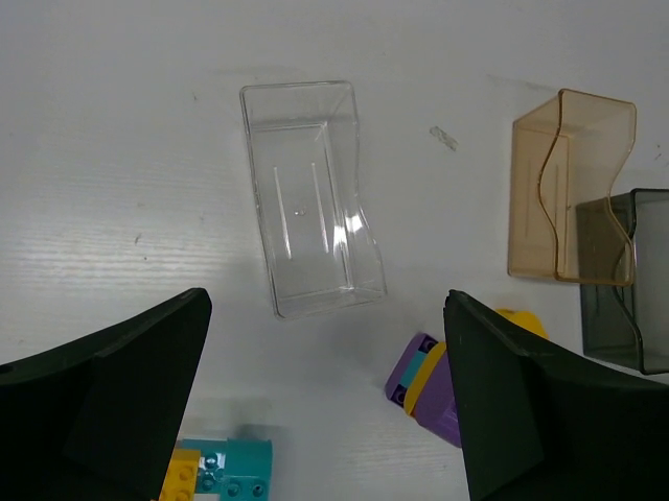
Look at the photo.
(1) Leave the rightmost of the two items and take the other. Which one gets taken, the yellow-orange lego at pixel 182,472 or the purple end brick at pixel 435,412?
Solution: The yellow-orange lego
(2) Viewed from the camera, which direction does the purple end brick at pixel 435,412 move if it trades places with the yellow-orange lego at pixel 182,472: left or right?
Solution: Left
